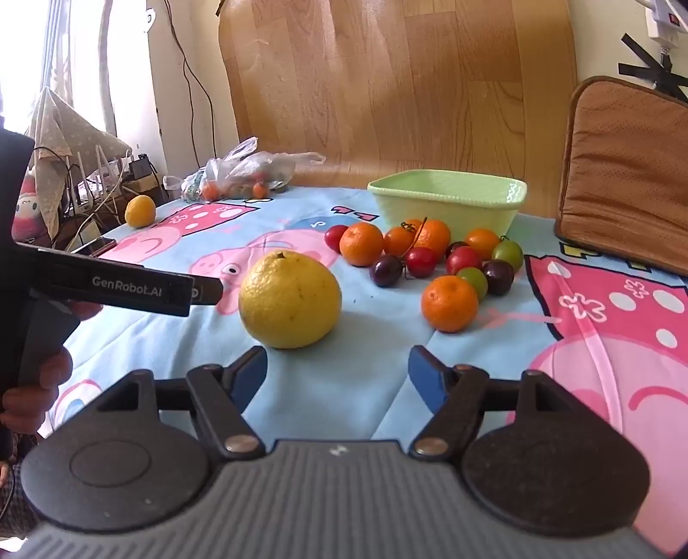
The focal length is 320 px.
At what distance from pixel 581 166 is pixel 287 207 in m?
0.460

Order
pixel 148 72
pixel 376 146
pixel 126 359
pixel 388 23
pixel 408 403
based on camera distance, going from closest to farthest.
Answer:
pixel 408 403 < pixel 126 359 < pixel 388 23 < pixel 376 146 < pixel 148 72

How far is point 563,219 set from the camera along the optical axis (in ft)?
1.218

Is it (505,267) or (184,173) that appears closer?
(505,267)

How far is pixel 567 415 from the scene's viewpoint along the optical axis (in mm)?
55

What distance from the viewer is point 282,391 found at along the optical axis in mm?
174

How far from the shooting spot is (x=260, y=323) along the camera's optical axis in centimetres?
18.4

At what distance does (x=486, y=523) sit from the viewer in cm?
3.3

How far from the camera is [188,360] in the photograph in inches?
7.96

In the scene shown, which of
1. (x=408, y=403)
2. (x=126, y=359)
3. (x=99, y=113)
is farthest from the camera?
(x=99, y=113)

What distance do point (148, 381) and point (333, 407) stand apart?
108 millimetres

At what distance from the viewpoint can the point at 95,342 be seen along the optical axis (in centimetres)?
23.0

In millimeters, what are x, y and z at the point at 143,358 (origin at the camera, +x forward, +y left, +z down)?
(210, 148, 64)

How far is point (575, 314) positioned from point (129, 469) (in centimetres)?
26.0

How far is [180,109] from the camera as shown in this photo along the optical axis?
73.4 centimetres

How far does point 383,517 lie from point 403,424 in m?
0.117

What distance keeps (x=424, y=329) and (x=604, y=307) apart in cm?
15.7

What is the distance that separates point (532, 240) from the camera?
0.313 metres

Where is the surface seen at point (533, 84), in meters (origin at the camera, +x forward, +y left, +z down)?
(0.339, -0.289, -0.279)

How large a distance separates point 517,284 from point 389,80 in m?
0.418

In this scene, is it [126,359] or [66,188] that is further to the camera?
[66,188]

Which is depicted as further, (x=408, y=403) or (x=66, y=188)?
(x=66, y=188)

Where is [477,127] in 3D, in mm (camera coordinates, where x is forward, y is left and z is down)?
(436, -225, -236)
